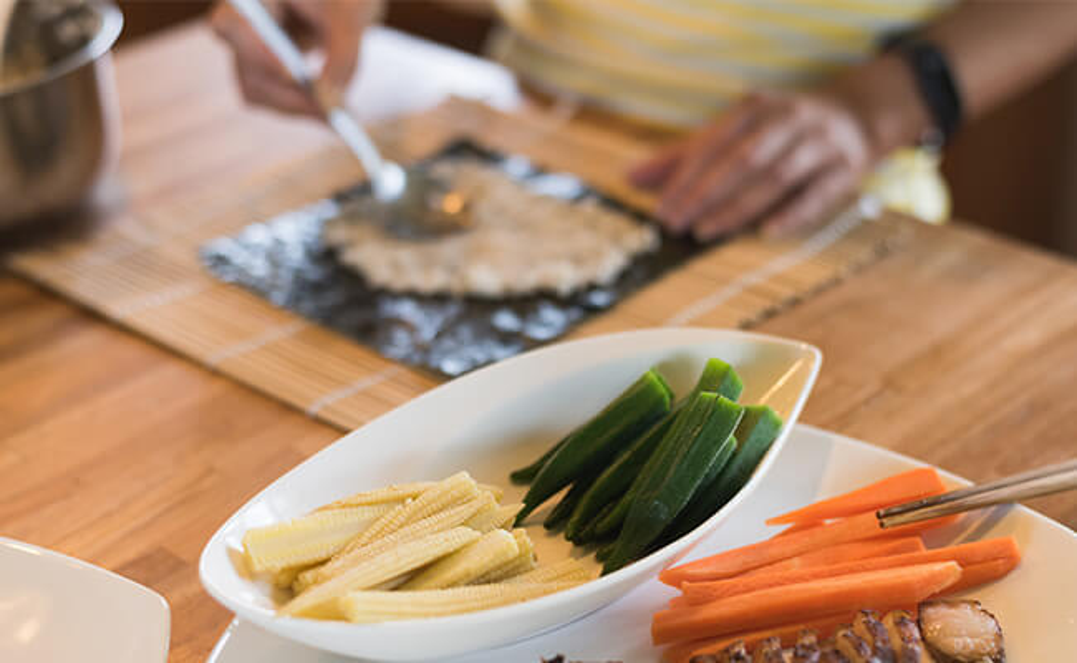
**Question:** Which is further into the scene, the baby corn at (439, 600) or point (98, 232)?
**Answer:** Point (98, 232).

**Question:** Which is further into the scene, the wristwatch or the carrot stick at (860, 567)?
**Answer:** The wristwatch.

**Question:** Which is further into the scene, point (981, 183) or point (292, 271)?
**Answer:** Point (981, 183).

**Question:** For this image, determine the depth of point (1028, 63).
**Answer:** Approximately 88.7 centimetres.

